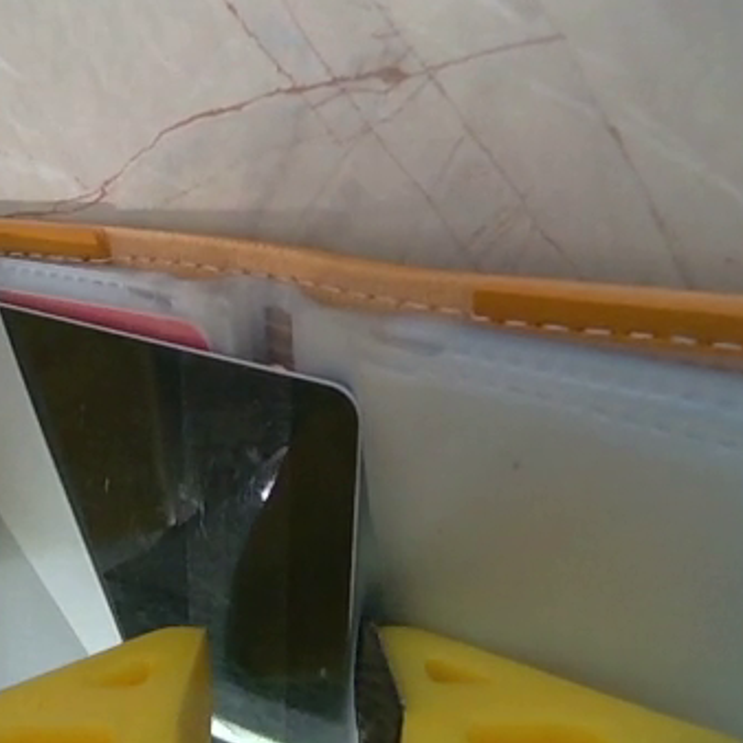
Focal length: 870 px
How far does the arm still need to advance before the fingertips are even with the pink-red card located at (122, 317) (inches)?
0.6 in
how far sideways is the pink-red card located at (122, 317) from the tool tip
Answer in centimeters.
Left 1.7 cm
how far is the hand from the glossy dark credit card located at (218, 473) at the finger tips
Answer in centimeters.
2.3 cm
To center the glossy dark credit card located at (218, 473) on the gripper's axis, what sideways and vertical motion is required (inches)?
Left 0.3 in and up 0.8 in
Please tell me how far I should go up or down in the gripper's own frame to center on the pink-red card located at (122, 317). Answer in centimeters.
Up 3.5 cm
